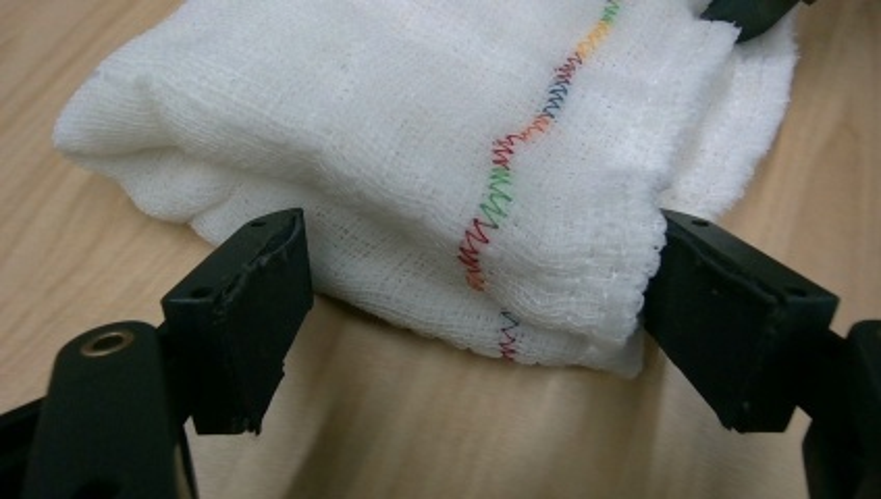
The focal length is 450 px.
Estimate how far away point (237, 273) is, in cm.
6.8
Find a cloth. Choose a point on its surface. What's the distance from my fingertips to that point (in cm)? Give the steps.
Where the fingertips would meet: pixel (481, 257), depth ≈ 11.2 cm
Cloth: pixel (481, 134), depth ≈ 8.4 cm
Ahead = object depth − fingertip depth = 8.4 − 11.2 = -2.8 cm
Right of the fingertips ≈ -0.2 cm
Down from the fingertips ≈ -2.3 cm
Straight-line distance = √(ahead² + right² + down²) = √((-2.8)² + (-0.2)² + (-2.3)²) = 3.6 cm
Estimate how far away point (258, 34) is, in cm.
8.8
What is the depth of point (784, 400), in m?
0.062
